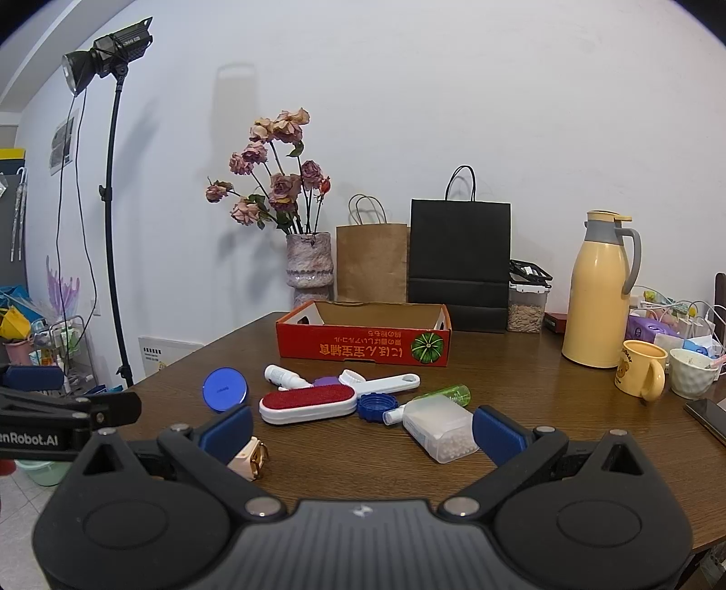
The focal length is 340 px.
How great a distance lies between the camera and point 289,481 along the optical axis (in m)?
0.31

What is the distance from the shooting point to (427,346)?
59.1 cm

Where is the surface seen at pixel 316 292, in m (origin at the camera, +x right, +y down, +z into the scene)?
(-0.131, -0.098, 0.913)

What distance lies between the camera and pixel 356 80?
81.3cm

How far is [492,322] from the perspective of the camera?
80.0cm

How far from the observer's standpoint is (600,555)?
1.39 inches

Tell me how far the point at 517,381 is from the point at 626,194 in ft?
2.37

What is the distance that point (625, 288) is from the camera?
49.6 centimetres

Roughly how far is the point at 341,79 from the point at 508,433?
1.08 m

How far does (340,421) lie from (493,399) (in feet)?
0.76

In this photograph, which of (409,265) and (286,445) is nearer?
(286,445)

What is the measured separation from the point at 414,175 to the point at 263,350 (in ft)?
2.01

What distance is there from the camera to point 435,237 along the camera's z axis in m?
0.80

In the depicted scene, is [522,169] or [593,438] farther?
[522,169]

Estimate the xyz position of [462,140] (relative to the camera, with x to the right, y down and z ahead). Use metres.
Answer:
(0.269, -0.520, 0.801)

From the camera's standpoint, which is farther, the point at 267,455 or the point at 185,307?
the point at 185,307

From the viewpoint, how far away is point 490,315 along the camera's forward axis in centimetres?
79.8

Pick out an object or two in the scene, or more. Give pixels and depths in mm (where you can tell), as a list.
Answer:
- cream plug adapter (248, 459)
- red-and-white lint brush (307, 403): 417 mm
- white bottle (284, 377): 503 mm
- white cup (692, 366)
- white brush (386, 384): 484 mm
- blue cap (375, 406): 427 mm
